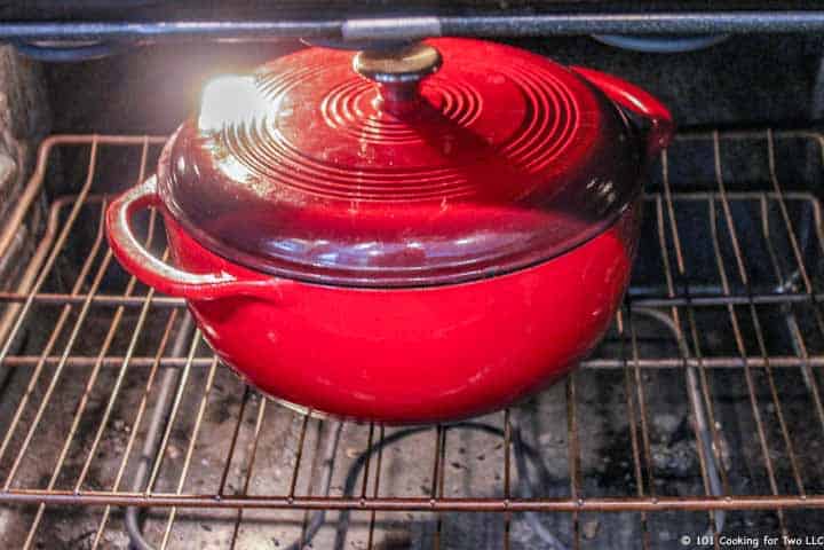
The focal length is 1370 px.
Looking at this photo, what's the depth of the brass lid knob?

75.6 centimeters

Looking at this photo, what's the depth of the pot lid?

74.2 centimeters

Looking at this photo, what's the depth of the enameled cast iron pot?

71.4 centimeters

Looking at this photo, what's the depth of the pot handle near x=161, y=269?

74.3 centimeters

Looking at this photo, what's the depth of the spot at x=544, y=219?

72.5 centimeters

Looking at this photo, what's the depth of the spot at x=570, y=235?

73.0 centimeters

